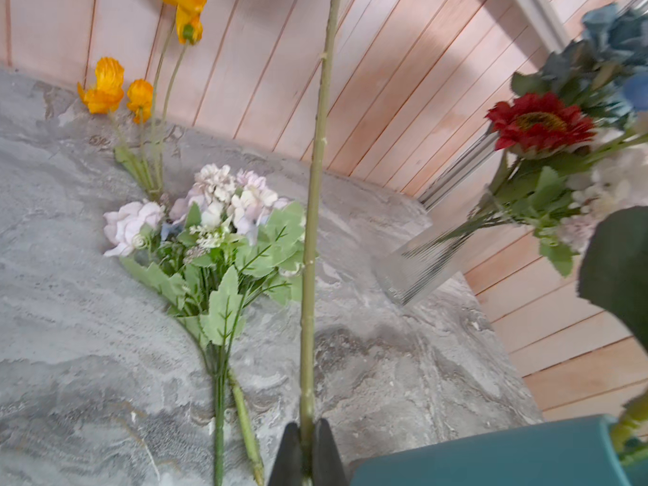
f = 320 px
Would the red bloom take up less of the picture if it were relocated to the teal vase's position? No
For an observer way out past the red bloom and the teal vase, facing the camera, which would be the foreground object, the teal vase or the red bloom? The red bloom
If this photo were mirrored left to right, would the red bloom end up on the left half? Yes
